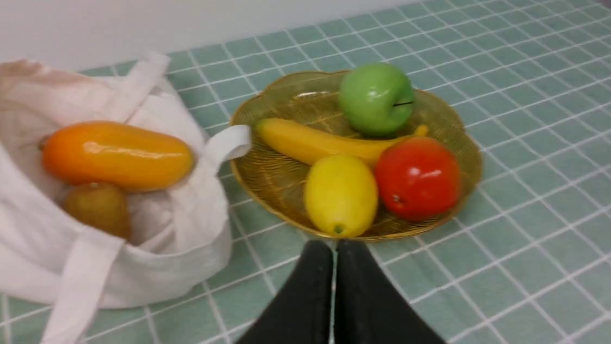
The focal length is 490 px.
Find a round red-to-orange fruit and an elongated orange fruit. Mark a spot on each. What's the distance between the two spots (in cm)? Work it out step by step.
Round red-to-orange fruit: at (418, 177), depth ≈ 41.1 cm
Elongated orange fruit: at (116, 154), depth ≈ 39.0 cm
Difference in the image plane ≈ 24.4 cm
Depth difference = 41.1 - 39.0 = 2.1 cm
Distance = √(difference in the image plane² + depth difference²) = √(24.4² + 2.1²) = 24.5 cm
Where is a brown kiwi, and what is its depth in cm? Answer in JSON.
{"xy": [97, 209], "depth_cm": 37.5}
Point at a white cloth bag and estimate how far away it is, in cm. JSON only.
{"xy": [152, 273], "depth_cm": 31.8}
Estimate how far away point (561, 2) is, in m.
0.843
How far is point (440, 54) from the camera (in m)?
0.686
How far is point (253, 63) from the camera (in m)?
0.625
